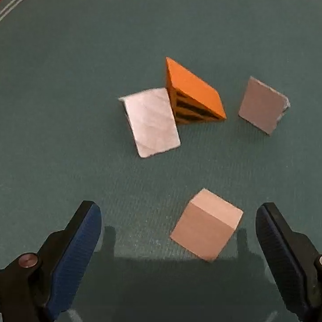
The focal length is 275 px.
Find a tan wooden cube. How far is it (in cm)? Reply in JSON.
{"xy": [206, 230], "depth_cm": 13.5}
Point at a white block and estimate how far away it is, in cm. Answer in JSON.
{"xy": [152, 123], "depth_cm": 17.5}
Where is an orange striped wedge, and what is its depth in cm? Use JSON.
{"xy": [192, 99], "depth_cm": 17.4}
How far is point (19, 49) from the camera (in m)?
0.245
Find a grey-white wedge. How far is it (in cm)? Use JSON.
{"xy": [262, 106], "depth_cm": 18.0}
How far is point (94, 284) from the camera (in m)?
0.124
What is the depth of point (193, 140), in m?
0.185
